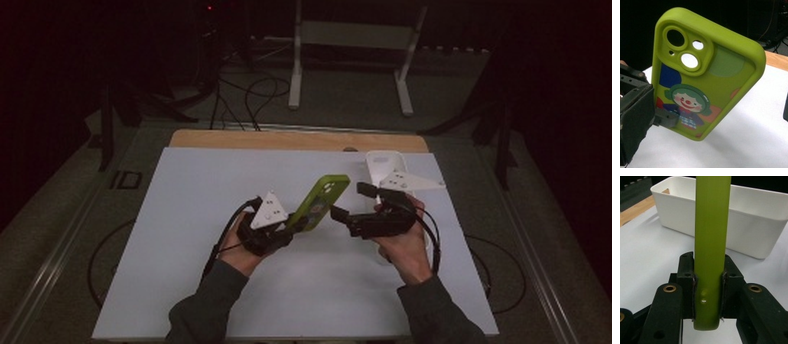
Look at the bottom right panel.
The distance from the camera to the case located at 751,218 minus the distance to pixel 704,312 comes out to 6.4in.
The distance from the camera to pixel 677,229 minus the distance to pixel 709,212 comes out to 11.3in.
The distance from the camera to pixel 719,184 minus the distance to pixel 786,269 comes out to -8.7in.
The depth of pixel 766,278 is 10.9in.
